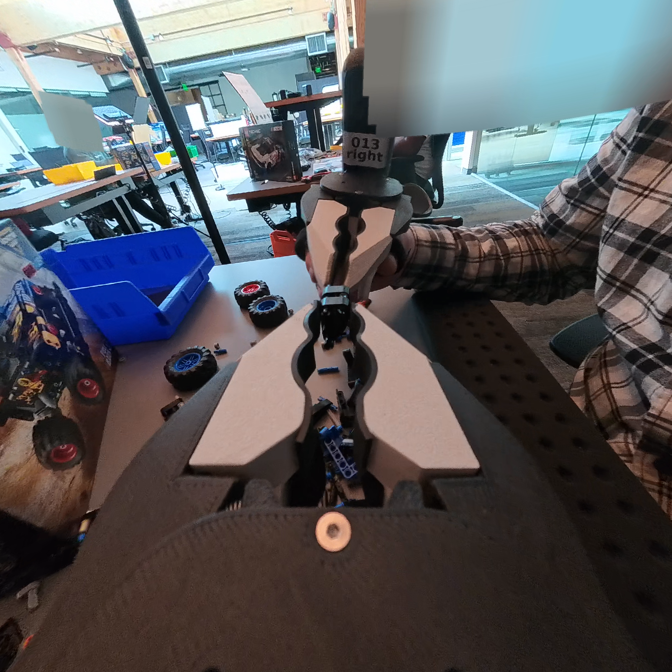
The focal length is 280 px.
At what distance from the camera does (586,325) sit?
444mm

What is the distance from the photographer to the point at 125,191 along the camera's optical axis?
224.2 centimetres

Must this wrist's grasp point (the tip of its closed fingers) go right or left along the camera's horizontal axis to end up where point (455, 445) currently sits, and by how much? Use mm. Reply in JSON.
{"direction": "right", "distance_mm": 29}

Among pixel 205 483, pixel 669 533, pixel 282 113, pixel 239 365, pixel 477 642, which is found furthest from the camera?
pixel 282 113

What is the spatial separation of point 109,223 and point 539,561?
373.0 cm

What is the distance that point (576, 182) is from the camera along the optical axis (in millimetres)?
306

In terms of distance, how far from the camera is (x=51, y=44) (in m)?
4.669

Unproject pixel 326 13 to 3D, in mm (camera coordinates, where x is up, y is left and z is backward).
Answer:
(5203, 155, -4553)

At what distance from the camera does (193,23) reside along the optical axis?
14.671 ft

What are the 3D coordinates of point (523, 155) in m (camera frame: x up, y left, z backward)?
(2.257, -2.340, -3.520)

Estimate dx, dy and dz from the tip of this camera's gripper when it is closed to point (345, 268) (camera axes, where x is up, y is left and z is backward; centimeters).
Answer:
(2.7, -0.6, -2.6)

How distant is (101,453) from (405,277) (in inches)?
14.74

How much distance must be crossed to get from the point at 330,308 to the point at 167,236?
517 mm

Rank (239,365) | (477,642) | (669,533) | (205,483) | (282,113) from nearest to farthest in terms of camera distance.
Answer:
(477,642) < (205,483) < (239,365) < (669,533) < (282,113)

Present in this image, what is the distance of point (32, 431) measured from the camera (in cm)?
21.4

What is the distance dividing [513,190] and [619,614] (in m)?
3.747

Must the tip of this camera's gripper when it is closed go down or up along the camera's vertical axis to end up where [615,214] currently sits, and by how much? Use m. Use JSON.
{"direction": "up", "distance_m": 0.088}

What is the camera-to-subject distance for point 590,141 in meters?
3.107

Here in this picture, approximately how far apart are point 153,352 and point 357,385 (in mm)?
301

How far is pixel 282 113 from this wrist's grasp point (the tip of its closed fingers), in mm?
2874

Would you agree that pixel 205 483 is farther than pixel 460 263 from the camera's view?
No

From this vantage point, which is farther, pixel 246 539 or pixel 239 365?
pixel 239 365

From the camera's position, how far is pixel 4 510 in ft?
0.573

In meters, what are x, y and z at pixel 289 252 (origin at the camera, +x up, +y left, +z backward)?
(0.592, 0.330, -2.009)

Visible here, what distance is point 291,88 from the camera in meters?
4.872

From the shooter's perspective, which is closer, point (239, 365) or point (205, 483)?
point (205, 483)

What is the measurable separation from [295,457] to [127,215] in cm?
339.8
